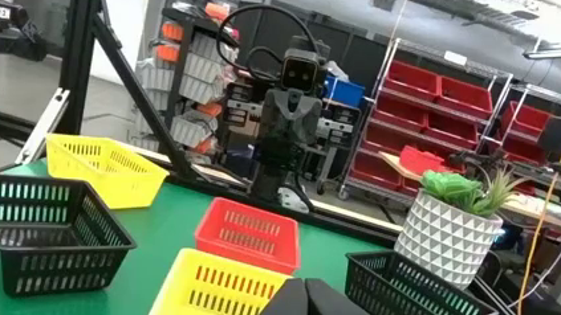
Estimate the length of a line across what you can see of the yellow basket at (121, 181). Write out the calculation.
True size ≈ 15.7 cm
Edges: (47, 138), (154, 197)
Size in pixels = √((154 - 47)² + (197 - 138)²) = 122 px
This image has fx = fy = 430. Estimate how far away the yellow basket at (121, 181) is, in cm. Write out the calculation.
Distance from the camera = focal length · true size / size in pixels = 430 · 15.7 / 122 = 55.3 cm
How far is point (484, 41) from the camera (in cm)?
396.4
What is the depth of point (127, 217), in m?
0.542
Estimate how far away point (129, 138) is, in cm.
269.5
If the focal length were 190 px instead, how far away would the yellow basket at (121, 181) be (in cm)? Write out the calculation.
Distance from the camera = focal length · true size / size in pixels = 190 · 15.7 / 122 = 24.5 cm
